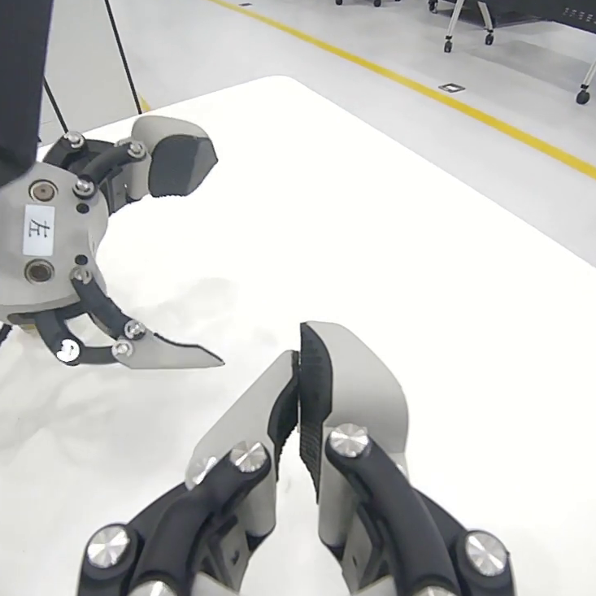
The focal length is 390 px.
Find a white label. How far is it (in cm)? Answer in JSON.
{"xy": [37, 238], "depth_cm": 17.3}
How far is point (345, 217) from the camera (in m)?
0.34
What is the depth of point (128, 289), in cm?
30.6
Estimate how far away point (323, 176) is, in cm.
37.9
